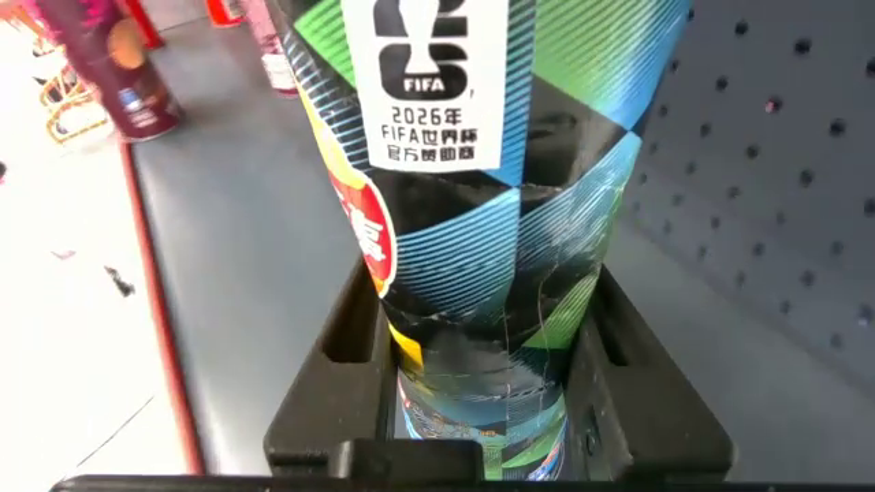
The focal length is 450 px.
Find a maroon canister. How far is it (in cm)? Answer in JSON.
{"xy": [89, 26], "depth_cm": 38.4}
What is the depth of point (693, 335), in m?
0.250
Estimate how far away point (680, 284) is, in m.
0.273
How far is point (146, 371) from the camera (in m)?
0.281
